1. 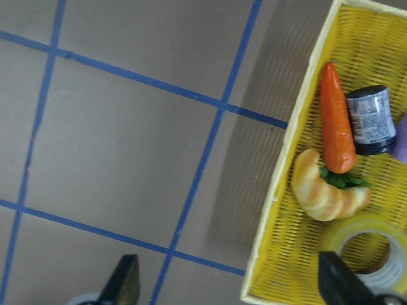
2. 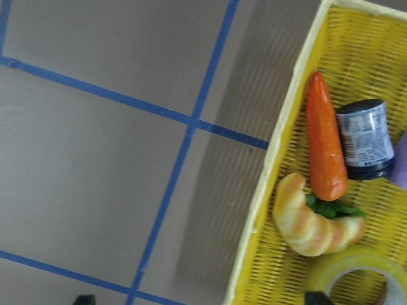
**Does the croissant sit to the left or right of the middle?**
right

